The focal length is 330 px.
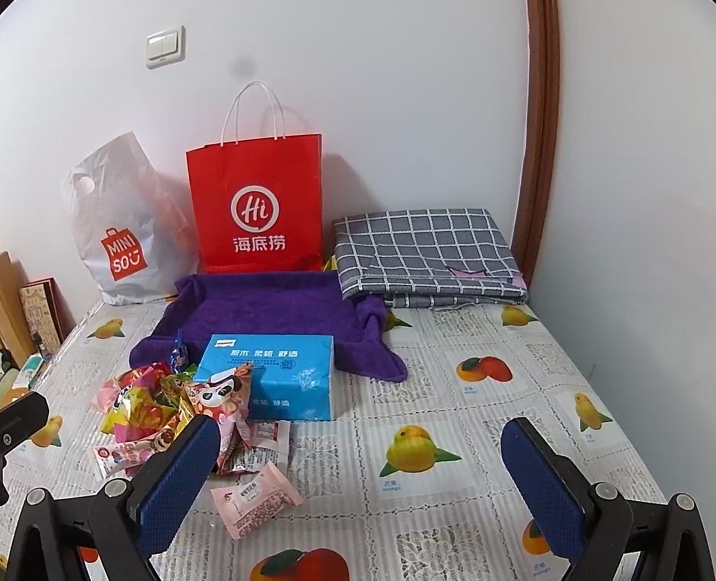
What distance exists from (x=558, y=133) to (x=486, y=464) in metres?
0.676

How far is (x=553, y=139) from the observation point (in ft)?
1.922

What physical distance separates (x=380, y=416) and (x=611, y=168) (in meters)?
0.581

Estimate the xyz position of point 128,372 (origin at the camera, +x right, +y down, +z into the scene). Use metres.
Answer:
(-0.339, 0.111, 0.392)

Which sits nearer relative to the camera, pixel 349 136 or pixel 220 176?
pixel 220 176

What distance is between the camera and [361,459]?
0.999 feet

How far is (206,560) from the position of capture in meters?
0.192

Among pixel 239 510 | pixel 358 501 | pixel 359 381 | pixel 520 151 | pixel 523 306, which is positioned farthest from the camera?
pixel 520 151

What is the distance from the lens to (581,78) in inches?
17.87

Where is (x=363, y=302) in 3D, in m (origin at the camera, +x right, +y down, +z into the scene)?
(0.008, 0.018, 0.514)

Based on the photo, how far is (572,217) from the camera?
1.900ft

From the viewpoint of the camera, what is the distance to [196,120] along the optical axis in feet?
1.834

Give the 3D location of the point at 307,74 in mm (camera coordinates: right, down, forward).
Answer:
(-98, -430, 549)

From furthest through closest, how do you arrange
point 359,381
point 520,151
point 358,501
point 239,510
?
point 520,151 > point 359,381 > point 358,501 > point 239,510

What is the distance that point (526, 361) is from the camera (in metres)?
0.433

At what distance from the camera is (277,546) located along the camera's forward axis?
0.706 ft

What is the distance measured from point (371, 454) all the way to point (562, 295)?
0.564 metres

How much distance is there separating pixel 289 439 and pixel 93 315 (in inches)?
20.75

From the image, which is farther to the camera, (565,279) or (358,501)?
(565,279)

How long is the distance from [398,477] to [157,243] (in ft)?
1.751

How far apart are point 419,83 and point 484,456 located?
662 millimetres

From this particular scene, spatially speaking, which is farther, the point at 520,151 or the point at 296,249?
the point at 520,151

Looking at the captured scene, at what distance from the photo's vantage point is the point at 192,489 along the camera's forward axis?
3.05 inches
